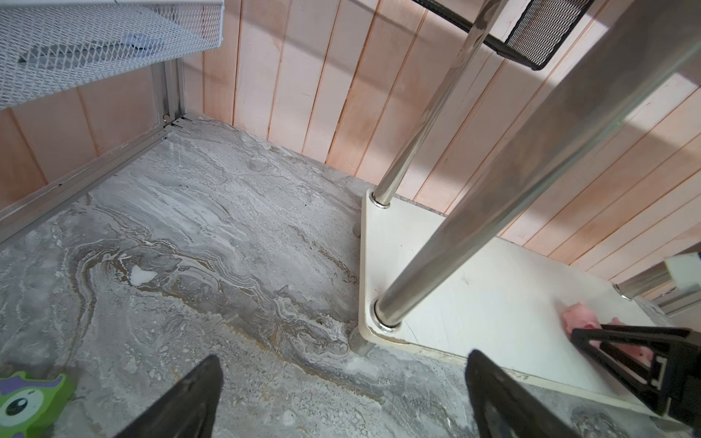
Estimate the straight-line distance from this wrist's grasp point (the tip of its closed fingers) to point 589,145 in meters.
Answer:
0.129

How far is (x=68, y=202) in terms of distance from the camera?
251 mm

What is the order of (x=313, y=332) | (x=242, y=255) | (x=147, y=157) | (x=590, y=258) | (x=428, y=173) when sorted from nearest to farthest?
(x=313, y=332) → (x=242, y=255) → (x=147, y=157) → (x=428, y=173) → (x=590, y=258)

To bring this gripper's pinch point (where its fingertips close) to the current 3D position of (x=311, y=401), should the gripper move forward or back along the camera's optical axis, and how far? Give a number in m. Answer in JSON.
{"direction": "forward", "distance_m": 0.116}

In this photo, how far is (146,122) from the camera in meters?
0.354

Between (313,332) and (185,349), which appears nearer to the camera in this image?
(185,349)

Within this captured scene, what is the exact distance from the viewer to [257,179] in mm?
374

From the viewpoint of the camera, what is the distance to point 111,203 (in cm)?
26.7

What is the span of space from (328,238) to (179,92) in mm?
336

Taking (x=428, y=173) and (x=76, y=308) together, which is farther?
(x=428, y=173)

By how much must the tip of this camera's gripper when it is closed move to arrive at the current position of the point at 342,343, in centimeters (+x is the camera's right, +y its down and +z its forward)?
(-0.2, 6.5, 15.9)

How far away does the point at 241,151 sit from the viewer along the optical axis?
404mm

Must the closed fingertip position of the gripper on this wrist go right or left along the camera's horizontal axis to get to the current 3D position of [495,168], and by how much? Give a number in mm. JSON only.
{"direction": "right", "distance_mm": 78}

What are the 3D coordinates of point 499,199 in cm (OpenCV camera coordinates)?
(7.8, -1.1, 12.4)

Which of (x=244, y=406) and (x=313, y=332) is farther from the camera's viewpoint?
(x=313, y=332)

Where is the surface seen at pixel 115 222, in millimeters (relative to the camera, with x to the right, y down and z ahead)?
(-237, -1, 254)

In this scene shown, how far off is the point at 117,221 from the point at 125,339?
0.124 m

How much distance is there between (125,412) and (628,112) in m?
0.314

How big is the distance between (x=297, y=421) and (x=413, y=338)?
0.376ft

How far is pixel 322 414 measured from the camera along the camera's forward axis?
0.208 meters

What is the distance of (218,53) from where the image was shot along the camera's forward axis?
395 mm

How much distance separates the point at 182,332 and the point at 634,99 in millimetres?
303

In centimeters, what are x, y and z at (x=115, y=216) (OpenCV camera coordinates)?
(-24.1, -0.7, 25.9)

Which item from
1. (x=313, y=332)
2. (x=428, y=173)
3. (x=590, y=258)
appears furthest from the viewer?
(x=590, y=258)

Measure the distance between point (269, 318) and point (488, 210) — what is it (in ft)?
0.698

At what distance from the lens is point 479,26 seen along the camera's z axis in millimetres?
216

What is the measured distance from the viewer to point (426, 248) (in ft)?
0.537
